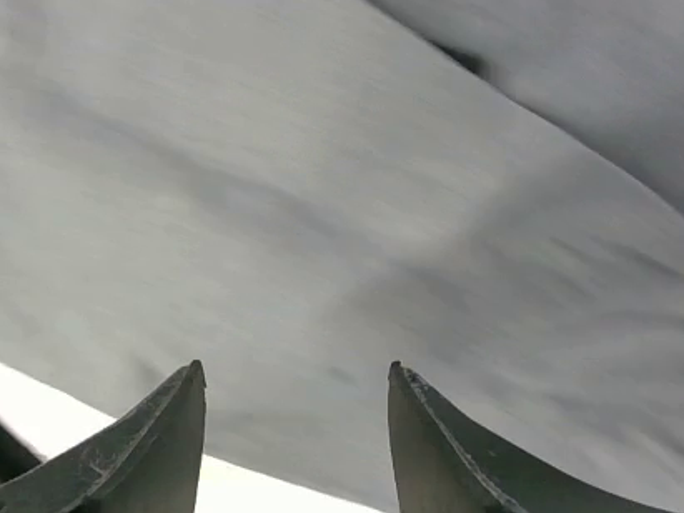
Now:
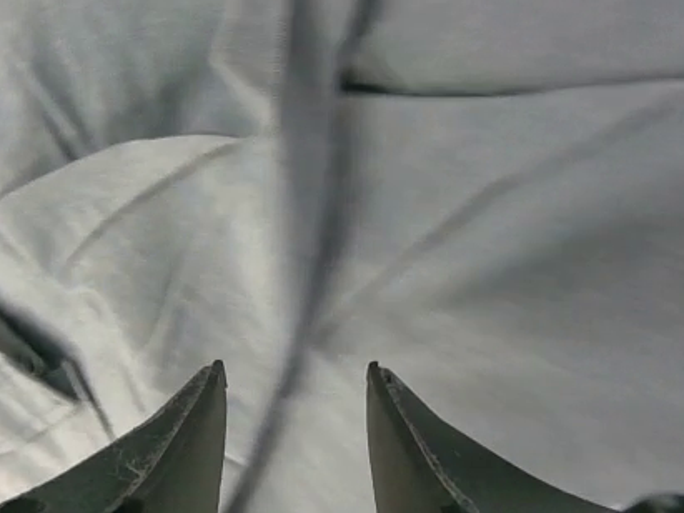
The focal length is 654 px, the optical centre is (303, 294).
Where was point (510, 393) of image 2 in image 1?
[410, 105]
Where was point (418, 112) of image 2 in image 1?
out of view
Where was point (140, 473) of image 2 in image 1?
on the gripper
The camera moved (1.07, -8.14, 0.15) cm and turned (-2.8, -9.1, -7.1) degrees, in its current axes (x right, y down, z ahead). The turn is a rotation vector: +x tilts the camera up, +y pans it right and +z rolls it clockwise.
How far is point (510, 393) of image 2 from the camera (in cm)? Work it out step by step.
Match in image 1: (410, 105)
Lens distortion: small
Without the rotation = (410, 105) rotated by (2.8, 9.1, 7.1) degrees = (549, 83)
Disparity in y = 83 - 393 = -310 px
Pixels from centre = 83 - 294 = -211 px
Depth = (focal length * move down - pixels from centre * move ahead) / disparity = (654 * (-8.14) - (-211) * 0.15) / (-310) = (-5323.56 - (-31.65)) / (-310) = -5291.91 / (-310) = 17.1 cm
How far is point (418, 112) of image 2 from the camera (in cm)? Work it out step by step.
Match in image 1: out of view, so can't triangulate
Estimated depth ~ 15.1 cm
